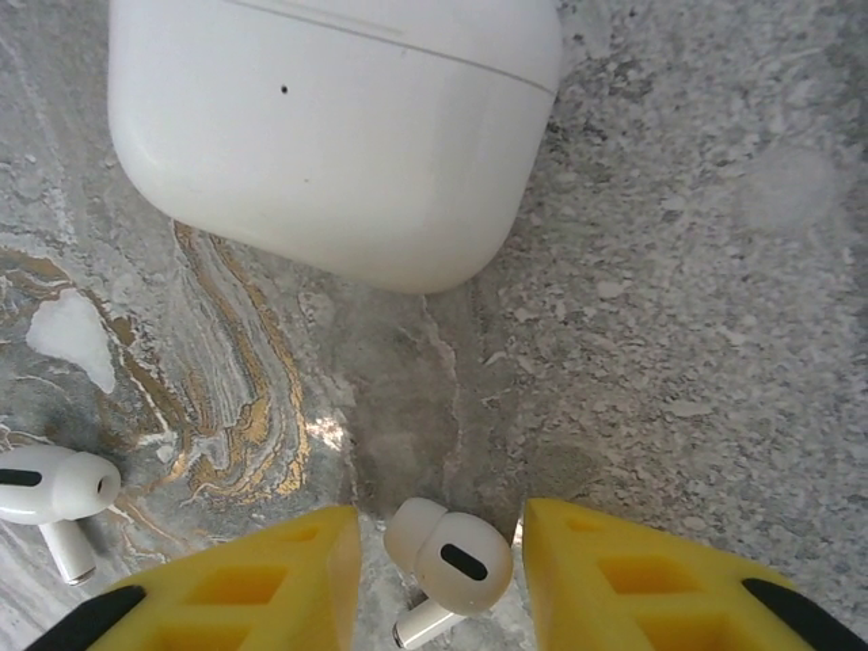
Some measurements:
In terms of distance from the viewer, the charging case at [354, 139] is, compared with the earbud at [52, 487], closer.
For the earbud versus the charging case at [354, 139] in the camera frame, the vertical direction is down.
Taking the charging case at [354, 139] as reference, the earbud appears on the left side in the photo.
